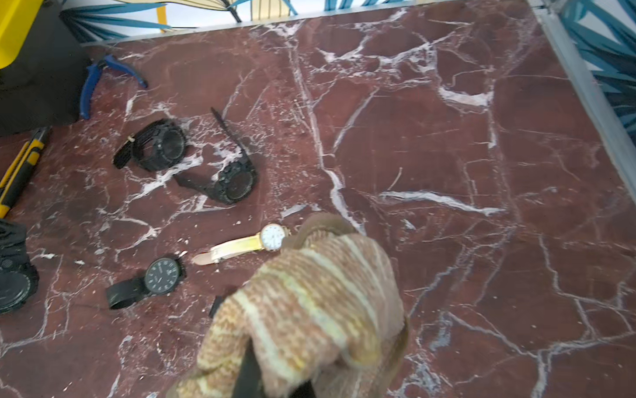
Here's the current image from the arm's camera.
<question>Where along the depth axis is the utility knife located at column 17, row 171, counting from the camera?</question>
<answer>It's 38.2 centimetres away.</answer>
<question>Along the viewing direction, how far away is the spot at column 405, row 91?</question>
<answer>Roughly 43.7 centimetres from the viewpoint.</answer>
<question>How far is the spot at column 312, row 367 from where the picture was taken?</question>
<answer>6.8 centimetres or so.</answer>
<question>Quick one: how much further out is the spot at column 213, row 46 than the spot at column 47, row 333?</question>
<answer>Around 17.6 centimetres deeper.</answer>
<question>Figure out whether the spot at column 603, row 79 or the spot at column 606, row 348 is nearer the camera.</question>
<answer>The spot at column 606, row 348 is nearer.</answer>
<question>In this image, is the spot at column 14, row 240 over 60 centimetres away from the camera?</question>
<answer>No.</answer>
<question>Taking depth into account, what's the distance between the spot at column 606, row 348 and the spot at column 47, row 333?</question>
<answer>The distance is about 57.5 centimetres.</answer>
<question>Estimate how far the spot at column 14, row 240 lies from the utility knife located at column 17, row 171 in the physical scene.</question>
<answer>About 24.6 centimetres apart.</answer>
